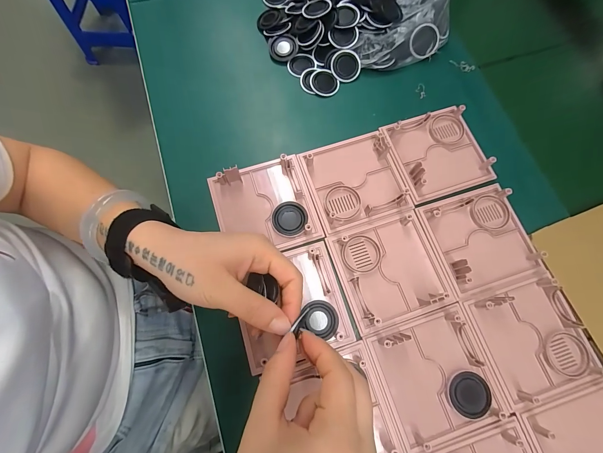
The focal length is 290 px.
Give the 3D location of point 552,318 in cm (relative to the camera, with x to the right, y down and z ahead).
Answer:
(25.8, 9.4, 29.8)

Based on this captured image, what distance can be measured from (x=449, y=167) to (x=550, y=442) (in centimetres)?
28.6

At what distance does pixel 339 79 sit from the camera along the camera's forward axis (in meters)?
0.39

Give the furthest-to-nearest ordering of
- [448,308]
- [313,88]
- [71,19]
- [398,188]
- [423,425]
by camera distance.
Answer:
[71,19] → [313,88] → [398,188] → [448,308] → [423,425]

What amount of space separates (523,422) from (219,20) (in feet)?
1.98

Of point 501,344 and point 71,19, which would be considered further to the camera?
point 71,19

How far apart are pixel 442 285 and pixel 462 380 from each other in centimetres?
8.9

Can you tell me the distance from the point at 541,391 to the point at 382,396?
15.4 centimetres

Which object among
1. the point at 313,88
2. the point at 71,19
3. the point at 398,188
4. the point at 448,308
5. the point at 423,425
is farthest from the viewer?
the point at 71,19

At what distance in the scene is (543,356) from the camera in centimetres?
29.0

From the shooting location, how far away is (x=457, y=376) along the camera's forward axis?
0.28 m

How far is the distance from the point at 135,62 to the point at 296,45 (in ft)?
4.73

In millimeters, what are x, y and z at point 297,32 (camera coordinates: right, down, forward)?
(-5, -262, 394)

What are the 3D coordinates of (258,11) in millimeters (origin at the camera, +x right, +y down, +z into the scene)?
(-63, -316, 428)

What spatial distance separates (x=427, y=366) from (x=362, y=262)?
118 mm

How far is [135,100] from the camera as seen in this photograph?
1.80 meters

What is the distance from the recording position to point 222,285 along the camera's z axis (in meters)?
0.20

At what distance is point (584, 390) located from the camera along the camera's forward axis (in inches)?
11.03

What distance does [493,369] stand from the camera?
286mm

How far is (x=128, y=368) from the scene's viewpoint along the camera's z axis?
0.32 meters

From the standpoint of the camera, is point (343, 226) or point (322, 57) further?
point (322, 57)

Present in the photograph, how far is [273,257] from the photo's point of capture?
21.5 centimetres

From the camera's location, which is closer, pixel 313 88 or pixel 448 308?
pixel 448 308
